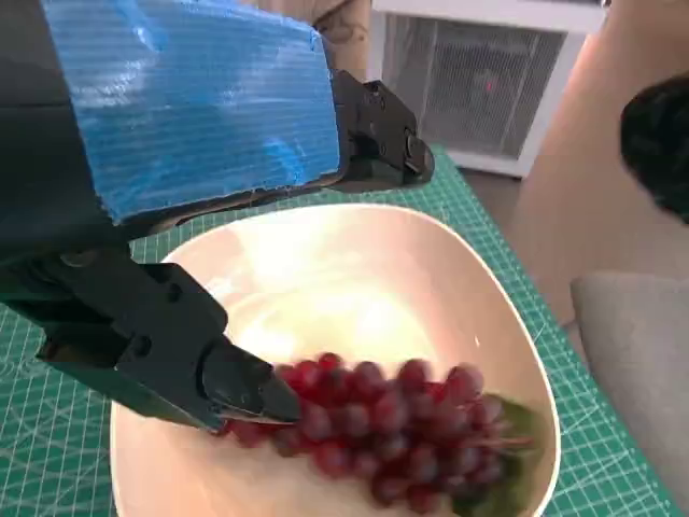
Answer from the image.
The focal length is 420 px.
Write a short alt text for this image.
A black gripper hovers over red grapes in a pale bowl.

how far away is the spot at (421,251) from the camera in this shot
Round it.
32 cm

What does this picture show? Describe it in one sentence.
A black robotic gripper with blue tape on it reaches over a pale bowl holding a bunch of red grapes and something green and leafy, set on a green gridded mat.

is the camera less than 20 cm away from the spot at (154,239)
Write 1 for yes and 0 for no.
0

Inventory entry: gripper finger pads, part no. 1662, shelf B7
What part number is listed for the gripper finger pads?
Part no. 1662

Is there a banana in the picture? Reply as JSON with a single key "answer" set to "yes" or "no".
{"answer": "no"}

